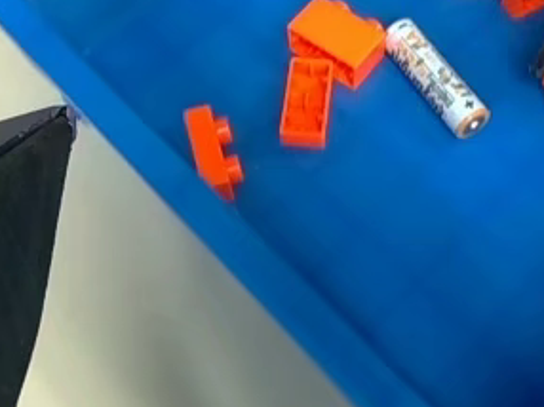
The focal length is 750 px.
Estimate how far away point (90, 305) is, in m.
0.23
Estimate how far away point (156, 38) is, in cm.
27.6
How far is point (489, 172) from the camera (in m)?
0.24
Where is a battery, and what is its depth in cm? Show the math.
Position in the image: (409, 50)
Edges: (392, 24), (478, 130)
Apparent size = √((478 − 392)² + (130 − 24)²) = 136 px
Physical size ≈ 4.6 cm
Distance = focal length × physical size / apparent size = 750 × 4.6 / 136 = 25.4 cm
